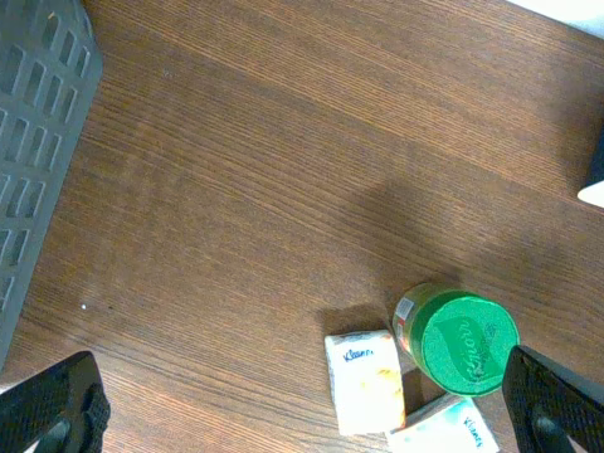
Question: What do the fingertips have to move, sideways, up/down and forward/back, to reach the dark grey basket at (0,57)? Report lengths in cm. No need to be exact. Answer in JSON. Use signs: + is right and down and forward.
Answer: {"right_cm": -16, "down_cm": -6, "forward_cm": 16}

